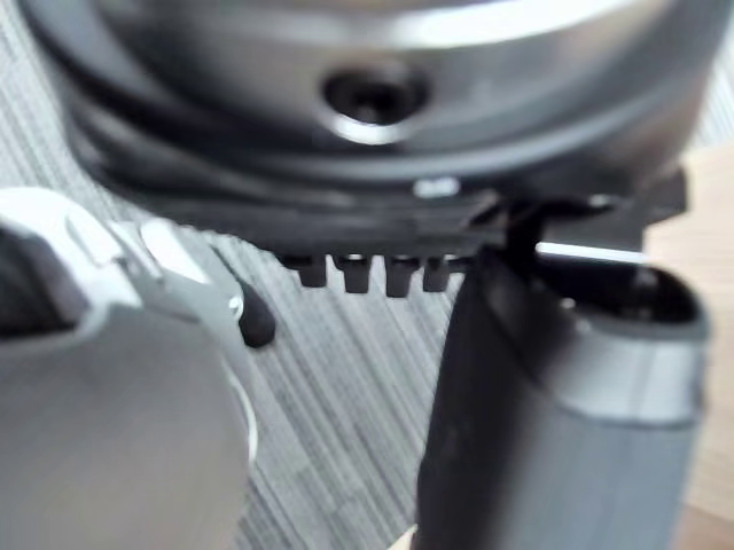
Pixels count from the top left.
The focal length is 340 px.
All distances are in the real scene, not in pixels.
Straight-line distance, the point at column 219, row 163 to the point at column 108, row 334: 12.6 centimeters.
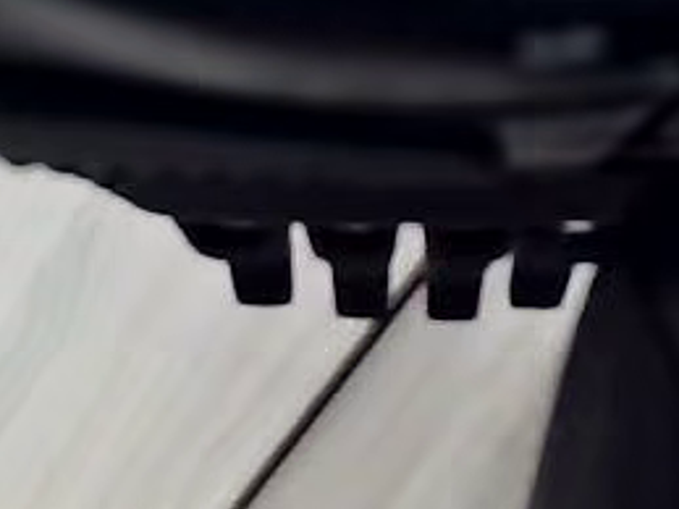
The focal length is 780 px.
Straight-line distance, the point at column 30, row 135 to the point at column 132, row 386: 35.7 centimeters.
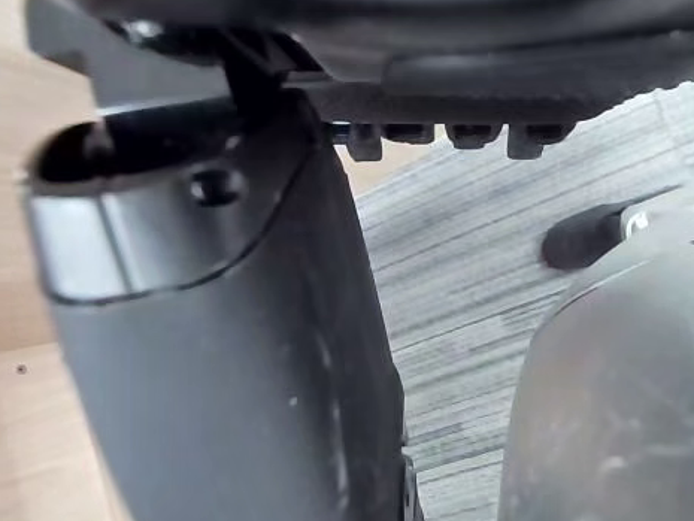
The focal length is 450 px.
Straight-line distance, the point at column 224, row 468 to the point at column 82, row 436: 77.3 centimeters.
